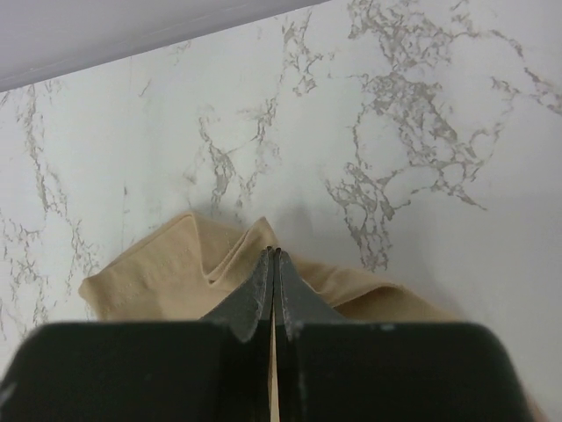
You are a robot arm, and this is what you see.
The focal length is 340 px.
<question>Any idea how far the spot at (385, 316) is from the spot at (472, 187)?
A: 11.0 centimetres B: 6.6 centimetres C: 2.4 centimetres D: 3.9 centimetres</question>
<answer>B</answer>
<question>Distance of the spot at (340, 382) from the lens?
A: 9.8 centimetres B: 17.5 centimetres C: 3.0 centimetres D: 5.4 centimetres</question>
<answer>C</answer>
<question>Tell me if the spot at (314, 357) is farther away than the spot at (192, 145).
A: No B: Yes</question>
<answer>A</answer>
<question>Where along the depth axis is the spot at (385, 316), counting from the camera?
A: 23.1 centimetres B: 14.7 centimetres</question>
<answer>B</answer>
